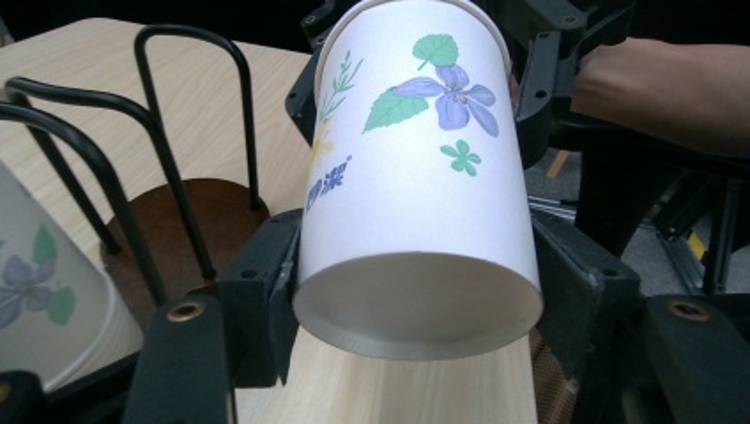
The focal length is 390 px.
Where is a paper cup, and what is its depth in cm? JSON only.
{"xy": [418, 288], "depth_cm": 6.9}
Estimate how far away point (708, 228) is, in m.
1.27
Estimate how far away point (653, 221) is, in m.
1.40
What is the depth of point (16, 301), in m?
0.12
